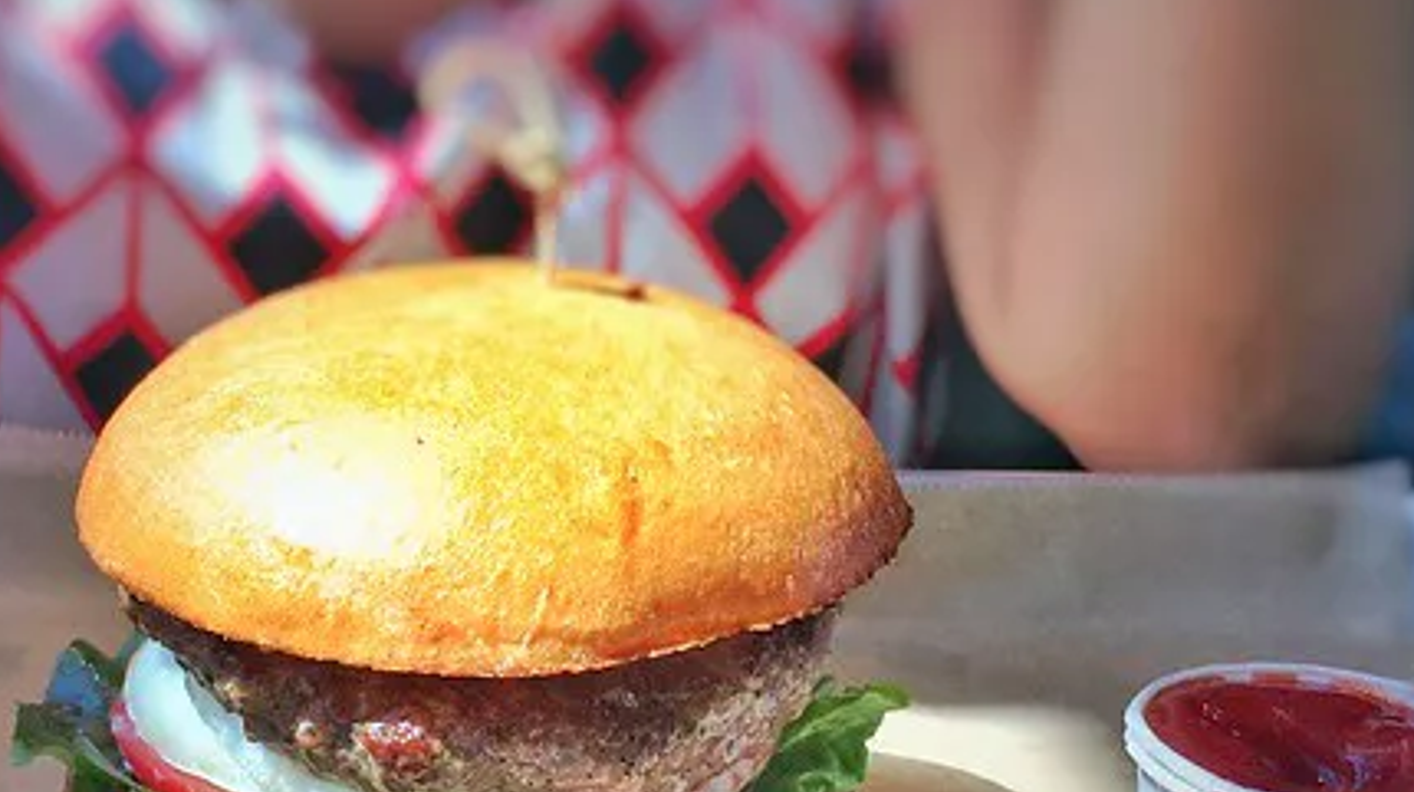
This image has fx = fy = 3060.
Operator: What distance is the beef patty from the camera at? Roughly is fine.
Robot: Approximately 38 cm.
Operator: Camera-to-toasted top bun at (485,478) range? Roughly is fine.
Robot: Around 37 cm.
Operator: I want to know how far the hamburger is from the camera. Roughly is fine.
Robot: Maybe 37 cm.
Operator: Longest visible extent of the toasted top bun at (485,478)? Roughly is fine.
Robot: 10 cm end to end.
